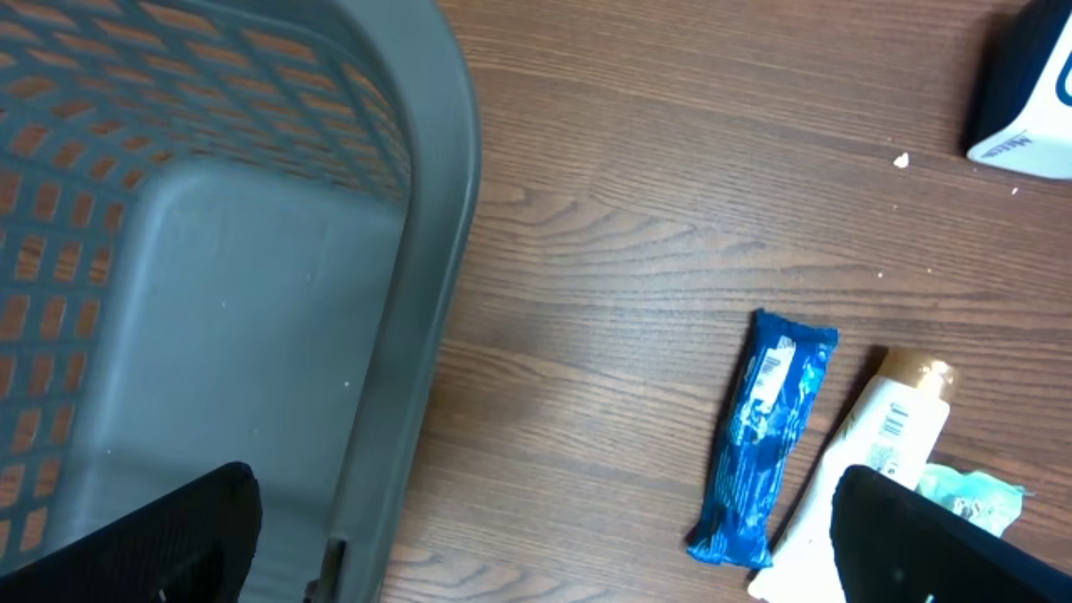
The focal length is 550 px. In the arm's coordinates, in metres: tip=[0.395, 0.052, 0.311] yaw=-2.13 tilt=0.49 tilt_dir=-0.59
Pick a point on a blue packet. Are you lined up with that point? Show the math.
Blue packet: at (794, 345)
Spot straight below the gripper: (527, 361)
Error right in the picture ≈ 0.189 m
Error up in the picture ≈ 0.016 m
Picture right, in the arm's axes = (cos(yaw), sin(yaw)) = (cos(-2.13), sin(-2.13)) = (-0.531, -0.848)
Picture up, in the arm's axes = (-sin(yaw), cos(yaw)) = (0.848, -0.531)
Move = error right × picture right + error up × picture up = 0.189 × (-0.531, -0.848) + 0.016 × (0.848, -0.531) = (-0.087, -0.169) m
New position = tip + move = (0.395, 0.052) + (-0.087, -0.169) = (0.308, -0.117) m
Distance to move = √((-0.087)² + (-0.169)²) = 0.190 m
Lined up (within 0.02 m)? 0.190 ≥ 0.02, so no
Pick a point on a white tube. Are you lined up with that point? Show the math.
White tube: at (883, 441)
Spot straight below the gripper: (527, 361)
Error right in the picture ≈ 0.246 m
Error up in the picture ≈ -0.049 m
Picture right, in the arm's axes = (cos(yaw), sin(yaw)) = (cos(-2.13), sin(-2.13)) = (-0.531, -0.848)
Picture up, in the arm's axes = (-sin(yaw), cos(yaw)) = (0.848, -0.531)
Move = error right × picture right + error up × picture up = 0.246 × (-0.531, -0.848) + (-0.049) × (0.848, -0.531) = (-0.172, -0.183) m
New position = tip + move = (0.395, 0.052) + (-0.172, -0.183) = (0.223, -0.131) m
Distance to move = √((-0.172)² + (-0.183)²) = 0.251 m
Lined up (within 0.02 m)? 0.251 ≥ 0.02, so no
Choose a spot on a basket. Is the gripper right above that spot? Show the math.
Basket: at (240, 136)
Spot straight below the gripper: (527, 361)
Error right in the picture ≈ -0.178 m
Error up in the picture ≈ 0.142 m
Picture right, in the arm's axes = (cos(yaw), sin(yaw)) = (cos(-2.13), sin(-2.13)) = (-0.531, -0.848)
Picture up, in the arm's axes = (-sin(yaw), cos(yaw)) = (0.848, -0.531)
Move = error right × picture right + error up × picture up = -0.178 × (-0.531, -0.848) + 0.142 × (0.848, -0.531) = (0.215, 0.076) m
New position = tip + move = (0.395, 0.052) + (0.215, 0.076) = (0.610, 0.128) m
Distance to move = √(0.215² + 0.076²) = 0.228 m
Lined up (within 0.02 m)? 0.228 ≥ 0.02, so no
